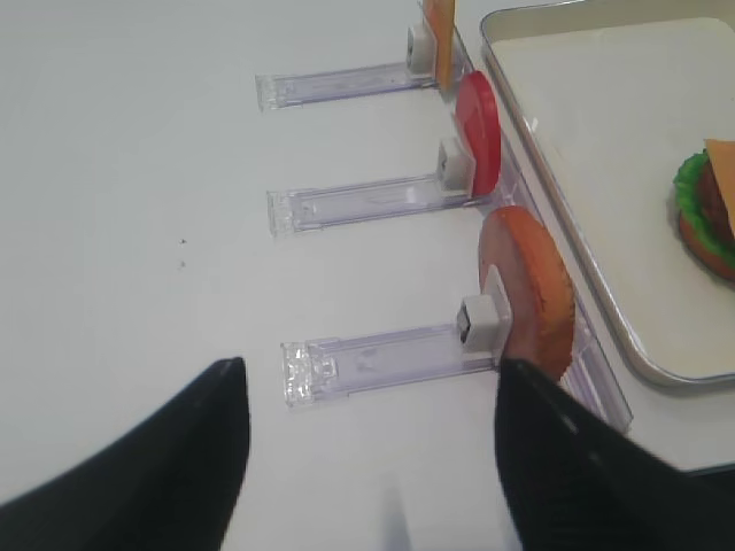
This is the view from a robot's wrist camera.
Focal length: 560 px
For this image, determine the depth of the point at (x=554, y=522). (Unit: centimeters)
8.8cm.
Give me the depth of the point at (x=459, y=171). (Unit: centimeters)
39.2cm.
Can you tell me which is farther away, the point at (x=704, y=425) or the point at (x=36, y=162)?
The point at (x=36, y=162).
